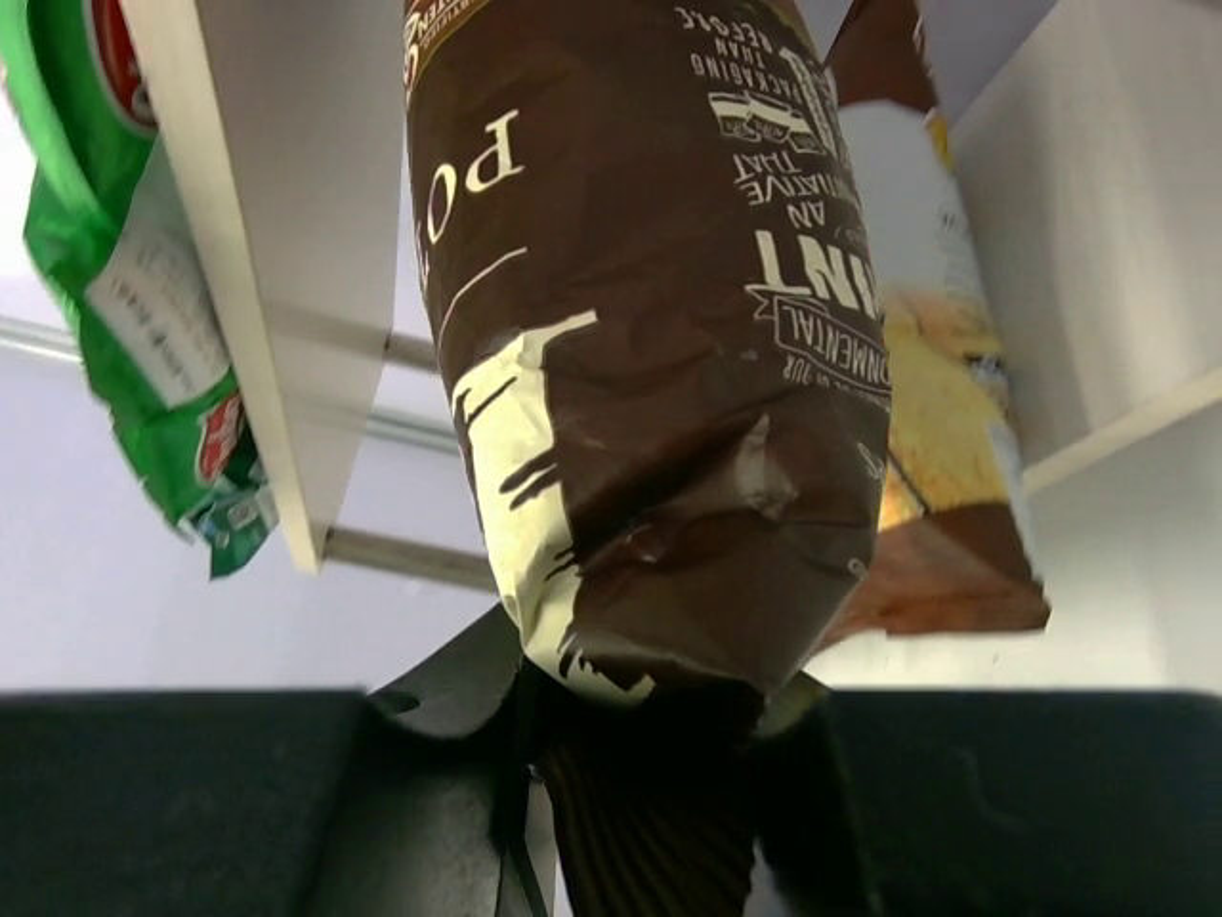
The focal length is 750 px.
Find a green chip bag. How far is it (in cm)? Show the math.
Location: (107, 234)
Edge pixels: (61, 304), (197, 261)
Size in pixels = √((197 − 61)² + (304 − 261)²) = 143 px
True size ≈ 3.9 cm
Distance from the camera = focal length × true size / size in pixels = 750 × 3.9 / 143 = 20.5 cm
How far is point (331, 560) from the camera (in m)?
0.486
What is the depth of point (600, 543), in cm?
8.3
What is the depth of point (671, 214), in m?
0.096
